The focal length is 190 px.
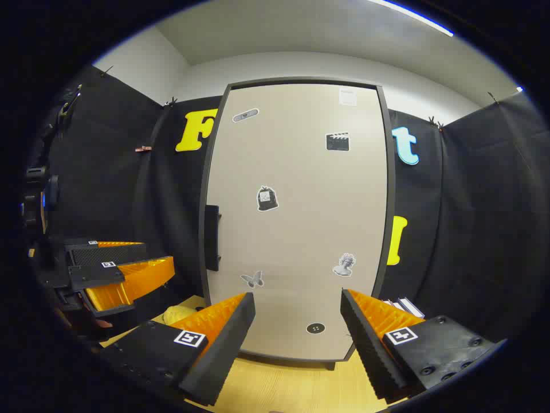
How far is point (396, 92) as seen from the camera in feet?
2.339

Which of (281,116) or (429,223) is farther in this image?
(429,223)

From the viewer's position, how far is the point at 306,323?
0.305 m

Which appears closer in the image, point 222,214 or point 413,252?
point 222,214

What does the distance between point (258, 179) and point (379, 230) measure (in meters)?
0.243

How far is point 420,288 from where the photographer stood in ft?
2.112

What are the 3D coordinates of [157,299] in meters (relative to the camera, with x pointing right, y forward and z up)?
(-0.751, 0.819, -0.630)

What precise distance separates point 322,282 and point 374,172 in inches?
9.68

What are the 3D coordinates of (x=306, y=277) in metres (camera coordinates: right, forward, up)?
(0.056, 0.307, -0.147)

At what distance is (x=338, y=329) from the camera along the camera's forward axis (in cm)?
28.9

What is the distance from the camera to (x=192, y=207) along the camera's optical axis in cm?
84.1

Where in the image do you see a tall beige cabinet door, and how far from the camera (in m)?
(298,229), 0.313 m

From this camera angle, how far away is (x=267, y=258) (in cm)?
32.4

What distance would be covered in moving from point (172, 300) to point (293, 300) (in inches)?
37.03

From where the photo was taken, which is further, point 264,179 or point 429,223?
point 429,223

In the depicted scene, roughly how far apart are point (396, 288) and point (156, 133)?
1.707m

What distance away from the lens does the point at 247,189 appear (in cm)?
34.0

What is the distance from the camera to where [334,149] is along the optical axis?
0.992ft

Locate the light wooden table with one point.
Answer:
(293, 384)
